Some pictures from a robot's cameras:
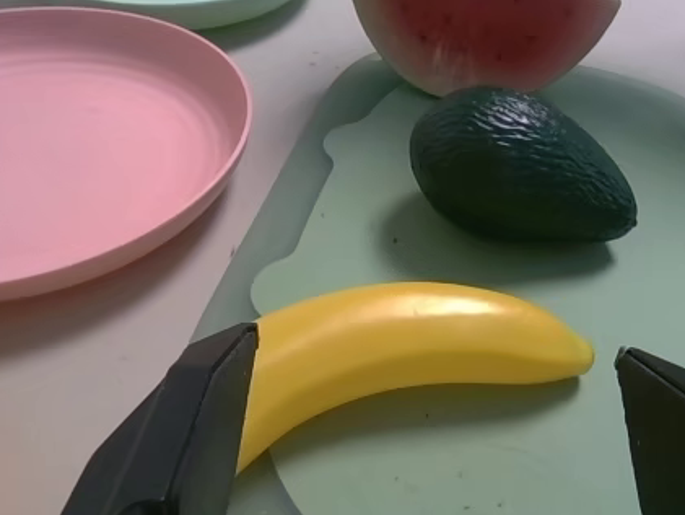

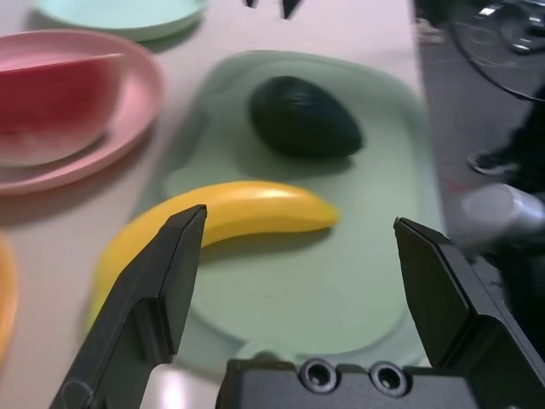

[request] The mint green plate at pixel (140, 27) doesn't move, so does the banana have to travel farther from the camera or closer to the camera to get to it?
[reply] Farther
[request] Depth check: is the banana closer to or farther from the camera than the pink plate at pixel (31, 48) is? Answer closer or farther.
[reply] Closer
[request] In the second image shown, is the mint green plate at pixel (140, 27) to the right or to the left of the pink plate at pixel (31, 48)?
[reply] Right
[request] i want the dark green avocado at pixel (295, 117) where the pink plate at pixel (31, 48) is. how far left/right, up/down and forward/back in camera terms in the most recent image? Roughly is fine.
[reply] 244 mm to the left, 83 mm up and 68 mm forward
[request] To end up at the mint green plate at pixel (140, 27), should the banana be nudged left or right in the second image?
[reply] Left
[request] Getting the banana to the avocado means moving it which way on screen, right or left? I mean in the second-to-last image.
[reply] Right
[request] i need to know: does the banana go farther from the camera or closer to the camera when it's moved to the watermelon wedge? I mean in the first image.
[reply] Farther
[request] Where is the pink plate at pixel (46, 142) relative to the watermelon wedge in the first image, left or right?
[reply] Left
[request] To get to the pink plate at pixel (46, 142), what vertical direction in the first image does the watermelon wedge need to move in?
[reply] Down
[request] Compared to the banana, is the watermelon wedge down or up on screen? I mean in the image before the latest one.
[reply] Up
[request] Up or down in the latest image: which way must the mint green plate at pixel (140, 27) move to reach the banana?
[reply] Down
